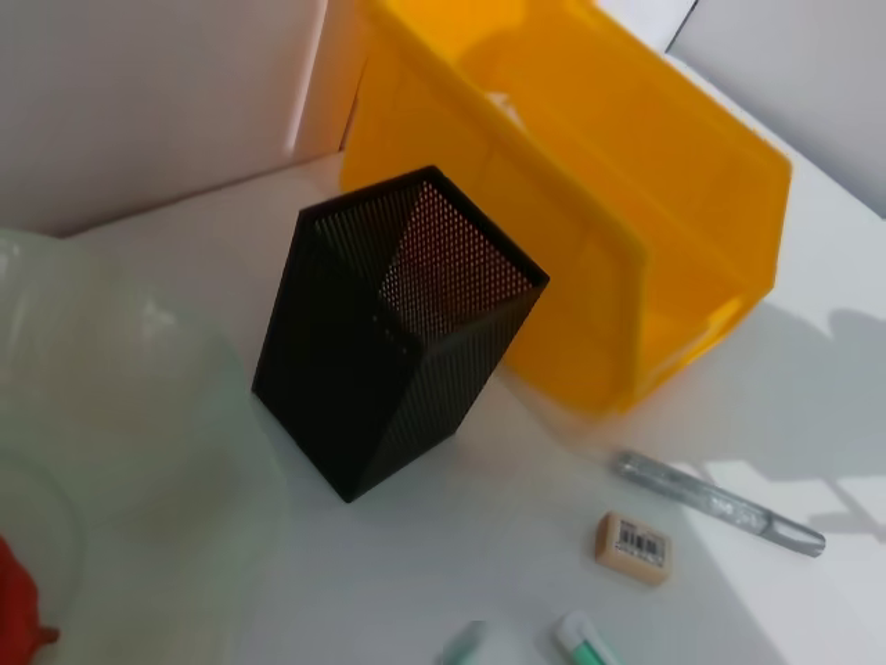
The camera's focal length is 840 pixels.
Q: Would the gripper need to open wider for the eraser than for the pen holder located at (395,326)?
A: no
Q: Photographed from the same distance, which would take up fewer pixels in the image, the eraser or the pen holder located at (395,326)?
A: the eraser
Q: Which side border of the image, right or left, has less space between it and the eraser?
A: right
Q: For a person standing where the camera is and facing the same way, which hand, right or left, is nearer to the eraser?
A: right
